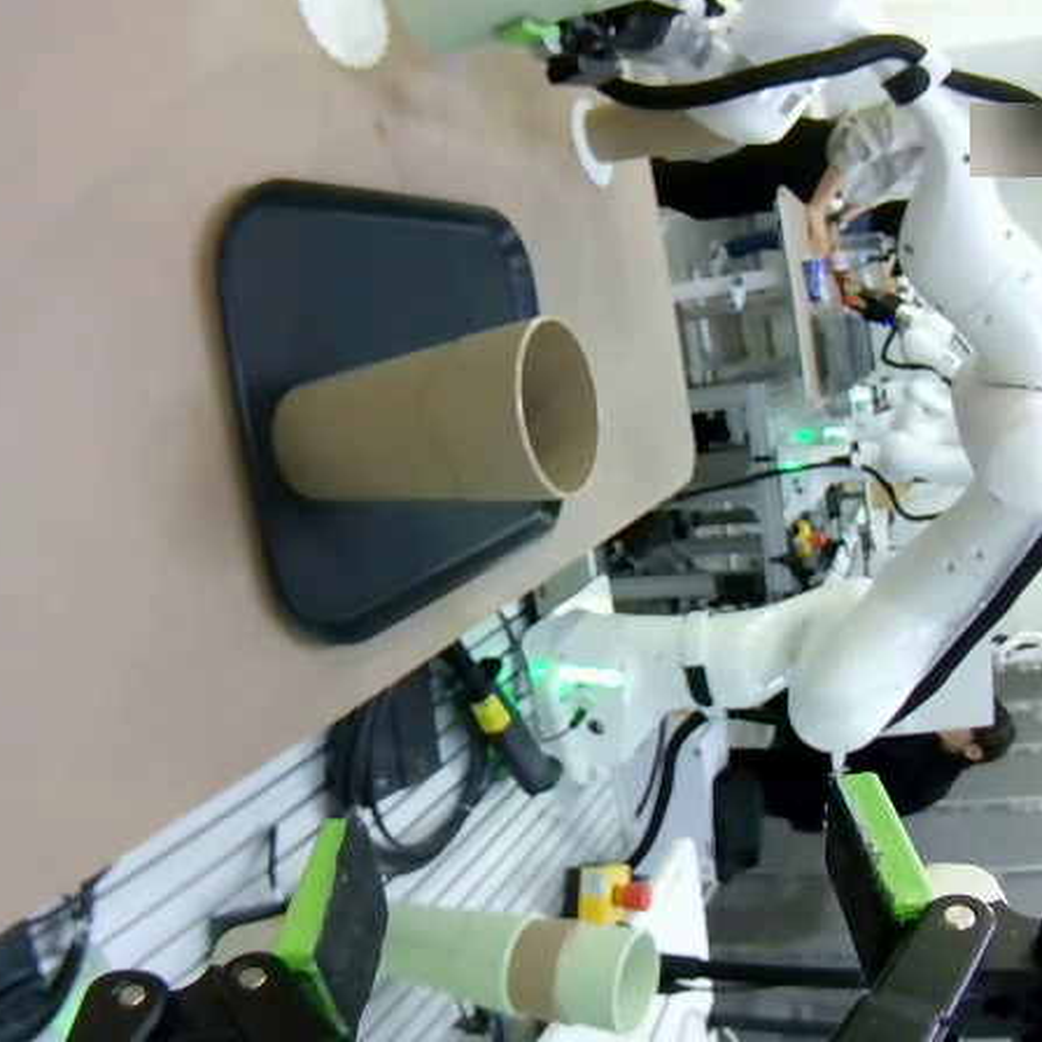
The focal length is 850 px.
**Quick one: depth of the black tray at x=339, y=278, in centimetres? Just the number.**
49.0

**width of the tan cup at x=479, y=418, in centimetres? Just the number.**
7.2

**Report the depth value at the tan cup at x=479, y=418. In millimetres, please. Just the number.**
361

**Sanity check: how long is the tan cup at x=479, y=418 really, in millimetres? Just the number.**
167

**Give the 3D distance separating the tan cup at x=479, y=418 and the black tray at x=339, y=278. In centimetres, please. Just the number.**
19.0

